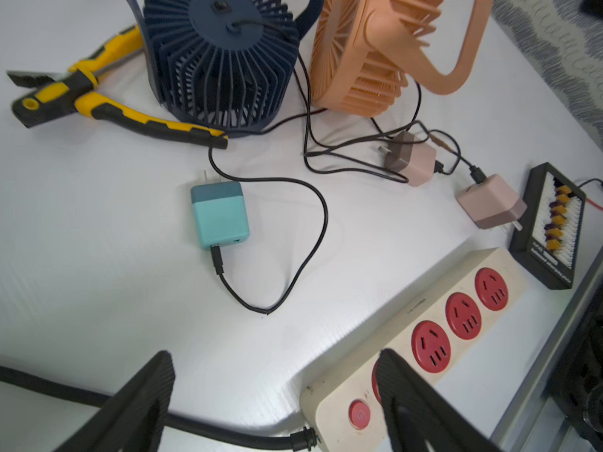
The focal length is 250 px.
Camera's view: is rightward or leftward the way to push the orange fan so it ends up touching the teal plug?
leftward
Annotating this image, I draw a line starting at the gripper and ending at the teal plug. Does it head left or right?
left
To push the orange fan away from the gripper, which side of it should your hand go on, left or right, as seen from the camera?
left
